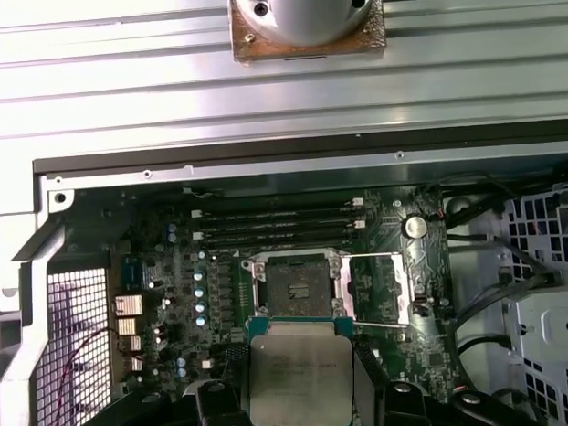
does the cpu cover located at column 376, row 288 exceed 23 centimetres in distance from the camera Yes.
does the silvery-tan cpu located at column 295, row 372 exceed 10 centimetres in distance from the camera Yes.
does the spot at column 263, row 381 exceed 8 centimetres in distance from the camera Yes.
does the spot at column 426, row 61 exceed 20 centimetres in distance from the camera Yes.
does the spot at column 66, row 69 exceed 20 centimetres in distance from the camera Yes.
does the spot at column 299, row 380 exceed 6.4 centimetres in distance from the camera Yes.
